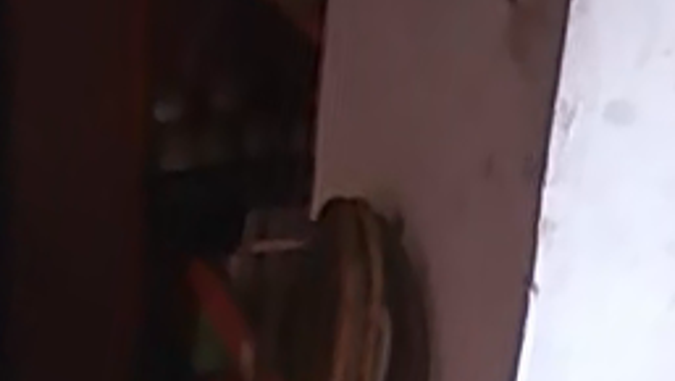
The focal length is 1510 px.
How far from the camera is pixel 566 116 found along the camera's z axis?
70.7 centimetres

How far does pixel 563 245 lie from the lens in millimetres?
740

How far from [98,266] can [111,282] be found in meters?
0.024

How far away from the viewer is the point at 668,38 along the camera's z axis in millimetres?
720

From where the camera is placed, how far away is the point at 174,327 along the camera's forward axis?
1.646m

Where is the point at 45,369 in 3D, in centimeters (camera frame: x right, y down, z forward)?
(-35.6, 21.8, 181.7)

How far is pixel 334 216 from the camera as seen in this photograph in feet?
2.853

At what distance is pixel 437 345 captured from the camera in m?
0.846

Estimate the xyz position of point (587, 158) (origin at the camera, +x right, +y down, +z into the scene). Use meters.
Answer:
(0.116, -0.014, 0.725)

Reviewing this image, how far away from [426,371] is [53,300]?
3.259ft

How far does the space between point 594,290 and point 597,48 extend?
4.87 inches

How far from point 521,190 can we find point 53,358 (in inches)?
45.92

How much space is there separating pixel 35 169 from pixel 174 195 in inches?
7.73

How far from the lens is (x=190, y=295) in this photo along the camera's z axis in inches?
62.95

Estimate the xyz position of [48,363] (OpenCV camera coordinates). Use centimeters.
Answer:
(-35.2, 21.1, 181.3)

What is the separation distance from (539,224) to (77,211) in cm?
104.5

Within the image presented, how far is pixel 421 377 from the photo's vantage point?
0.869 metres

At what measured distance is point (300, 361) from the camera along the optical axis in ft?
4.317
